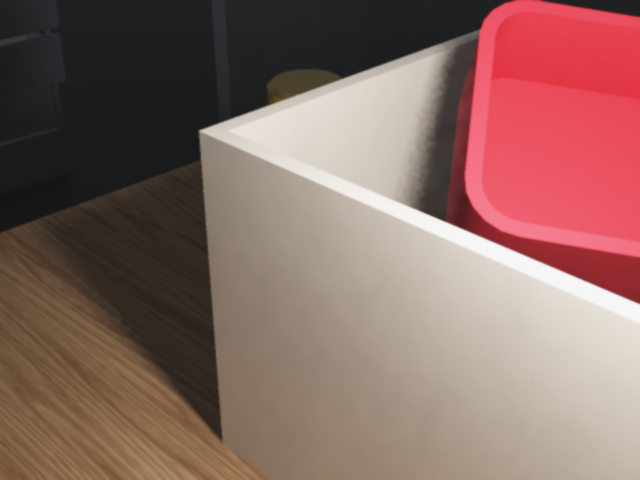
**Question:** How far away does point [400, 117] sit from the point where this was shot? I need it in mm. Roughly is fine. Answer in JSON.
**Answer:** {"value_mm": 643}

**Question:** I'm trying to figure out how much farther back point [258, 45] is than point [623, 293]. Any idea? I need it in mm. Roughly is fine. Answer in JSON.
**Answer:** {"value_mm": 1973}

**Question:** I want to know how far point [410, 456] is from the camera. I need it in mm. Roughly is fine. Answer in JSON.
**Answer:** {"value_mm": 507}

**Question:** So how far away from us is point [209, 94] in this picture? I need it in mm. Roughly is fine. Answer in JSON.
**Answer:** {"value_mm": 3538}

